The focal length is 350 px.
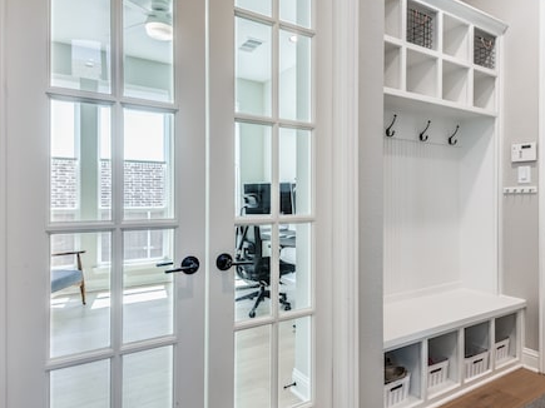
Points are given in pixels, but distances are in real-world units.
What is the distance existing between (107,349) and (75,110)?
0.81 m

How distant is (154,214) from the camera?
4.35 ft

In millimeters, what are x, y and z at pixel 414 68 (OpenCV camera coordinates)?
(1027, -983, 2472)

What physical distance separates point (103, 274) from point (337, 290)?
0.99 meters

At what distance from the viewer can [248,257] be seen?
1.54 m

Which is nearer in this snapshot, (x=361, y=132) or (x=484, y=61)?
(x=361, y=132)

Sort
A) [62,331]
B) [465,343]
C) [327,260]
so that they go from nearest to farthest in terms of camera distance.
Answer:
1. [62,331]
2. [327,260]
3. [465,343]

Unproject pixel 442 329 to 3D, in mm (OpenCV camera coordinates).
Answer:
(1025, 752, 2081)

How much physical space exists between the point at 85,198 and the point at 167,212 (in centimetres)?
27

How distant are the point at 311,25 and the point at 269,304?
1.28 m

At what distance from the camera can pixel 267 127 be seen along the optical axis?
1.53 metres

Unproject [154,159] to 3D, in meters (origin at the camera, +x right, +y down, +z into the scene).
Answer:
(-0.43, -0.17, 1.32)

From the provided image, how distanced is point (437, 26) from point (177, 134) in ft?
6.51

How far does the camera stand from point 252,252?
1.56 m

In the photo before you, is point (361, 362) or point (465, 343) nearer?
point (361, 362)

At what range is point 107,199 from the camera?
125 cm

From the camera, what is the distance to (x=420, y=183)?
264cm

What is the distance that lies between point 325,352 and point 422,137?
1.78 meters

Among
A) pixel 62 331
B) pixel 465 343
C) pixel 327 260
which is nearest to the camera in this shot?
pixel 62 331

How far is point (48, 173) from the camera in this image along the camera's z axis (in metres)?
1.15

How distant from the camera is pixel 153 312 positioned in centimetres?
134

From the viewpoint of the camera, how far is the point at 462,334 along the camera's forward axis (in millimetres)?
2194

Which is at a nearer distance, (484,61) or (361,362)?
(361,362)
